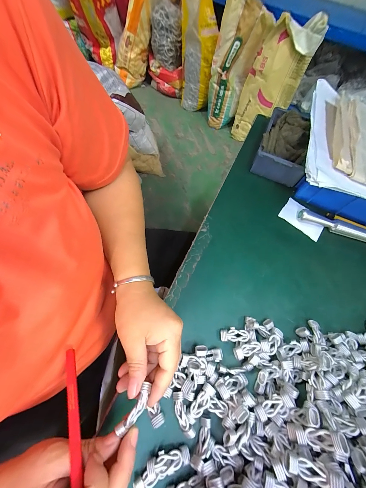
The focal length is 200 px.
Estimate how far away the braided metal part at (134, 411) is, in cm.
18.9
